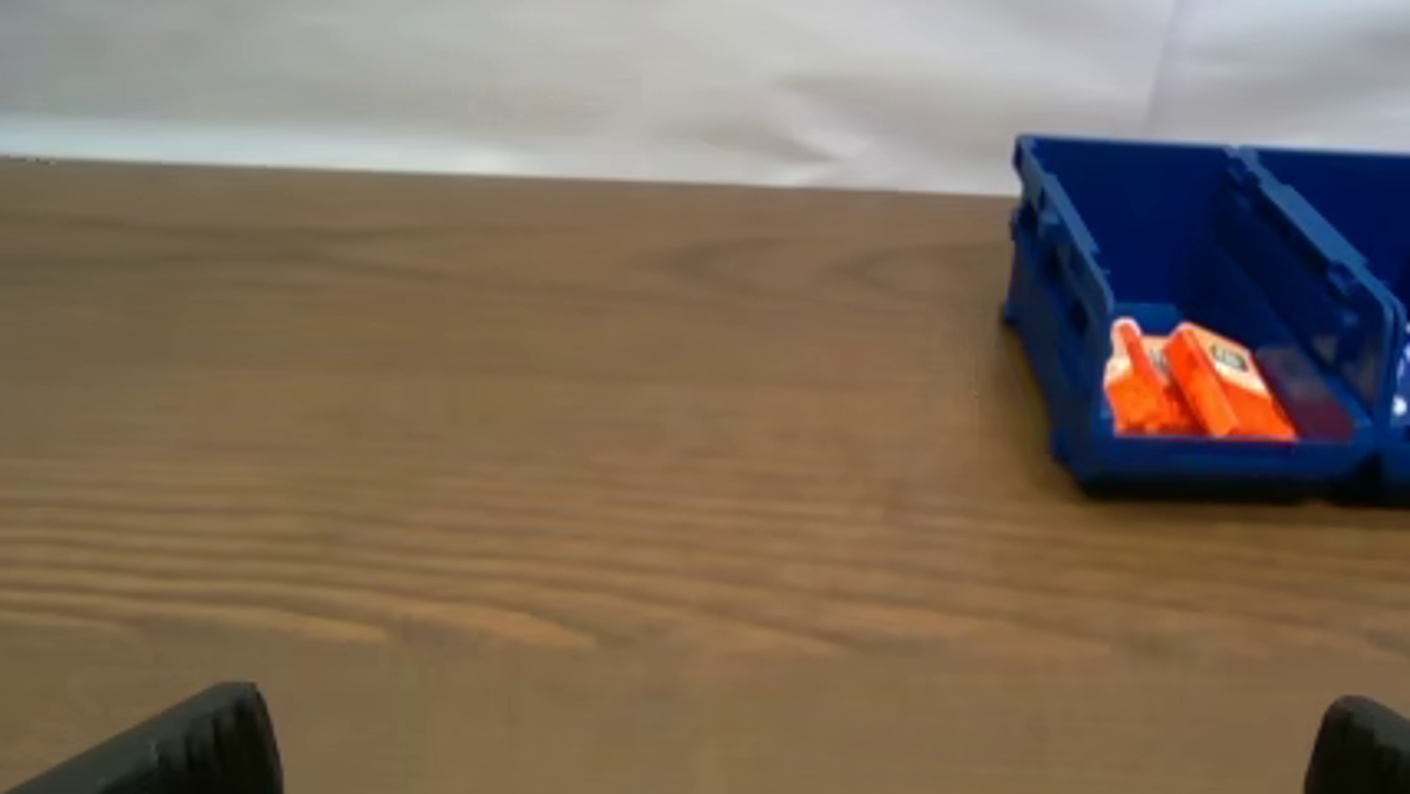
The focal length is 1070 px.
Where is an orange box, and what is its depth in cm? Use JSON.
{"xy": [1213, 367], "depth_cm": 38.9}
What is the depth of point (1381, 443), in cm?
35.6
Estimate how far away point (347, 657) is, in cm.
31.0
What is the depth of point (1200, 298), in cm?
46.9
